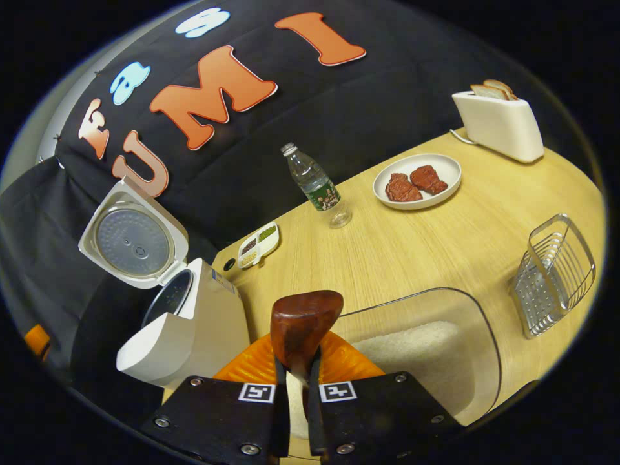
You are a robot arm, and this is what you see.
the surface at [334, 185] observed depth - 64.7 centimetres
Distance (the rice cooker at [190, 329], the wooden spoon at [303, 326]) - 19.0 centimetres
range to the small divided dish at [258, 243] - 60.6 centimetres
